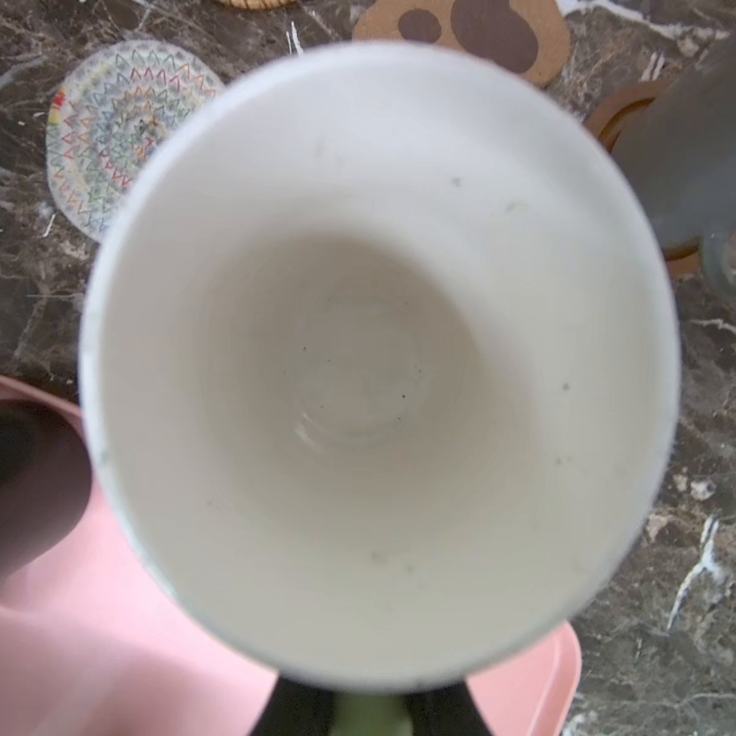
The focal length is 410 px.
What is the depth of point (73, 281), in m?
0.23
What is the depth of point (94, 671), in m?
0.22
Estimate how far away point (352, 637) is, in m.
0.06
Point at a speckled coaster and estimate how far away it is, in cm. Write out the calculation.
Position in the image: (140, 85)
Endpoints: (53, 195), (174, 46)
Span in pixels = sqrt((174 - 53)**2 + (195 - 46)**2) = 192 px
Physical span ~ 9.9 cm
Distance = focal length * physical span / span in pixels = 410 * 9.9 / 192 = 21.1 cm
